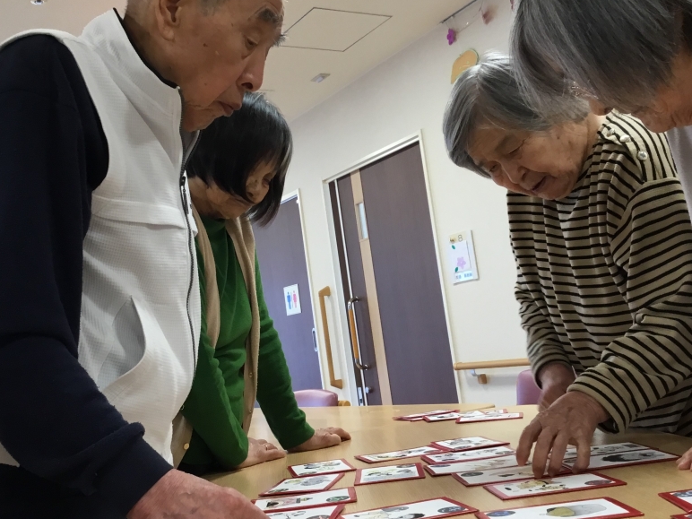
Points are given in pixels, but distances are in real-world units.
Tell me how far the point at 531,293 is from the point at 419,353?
135 inches

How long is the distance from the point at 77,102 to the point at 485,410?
139 centimetres

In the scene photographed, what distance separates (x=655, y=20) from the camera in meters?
0.94

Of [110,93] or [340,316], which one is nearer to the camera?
[110,93]

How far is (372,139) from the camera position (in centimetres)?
534

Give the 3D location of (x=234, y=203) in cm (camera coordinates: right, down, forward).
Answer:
(-24, -12, 155)

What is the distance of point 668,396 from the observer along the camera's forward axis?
1408 millimetres

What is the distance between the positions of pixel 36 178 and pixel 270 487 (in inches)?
27.6

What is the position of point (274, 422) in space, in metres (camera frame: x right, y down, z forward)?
(-0.16, 0.37, 1.67)

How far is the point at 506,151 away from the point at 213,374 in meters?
0.73

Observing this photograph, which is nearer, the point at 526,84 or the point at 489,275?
the point at 526,84

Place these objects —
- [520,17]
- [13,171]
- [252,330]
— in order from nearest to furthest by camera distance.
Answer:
[13,171] < [520,17] < [252,330]

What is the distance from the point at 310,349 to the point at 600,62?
5414 millimetres

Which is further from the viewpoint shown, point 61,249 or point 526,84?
point 526,84

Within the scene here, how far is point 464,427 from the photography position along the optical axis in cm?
167

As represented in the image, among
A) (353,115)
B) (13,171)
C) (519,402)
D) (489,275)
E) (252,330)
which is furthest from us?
(353,115)

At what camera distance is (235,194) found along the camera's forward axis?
5.00 ft

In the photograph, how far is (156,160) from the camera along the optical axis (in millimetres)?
1004

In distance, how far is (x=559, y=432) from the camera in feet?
3.54

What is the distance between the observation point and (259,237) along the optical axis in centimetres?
680

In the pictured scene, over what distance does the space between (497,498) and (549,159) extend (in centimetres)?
73

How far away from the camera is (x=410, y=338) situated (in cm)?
517

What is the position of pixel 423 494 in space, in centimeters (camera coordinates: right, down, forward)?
(11, 33, 103)
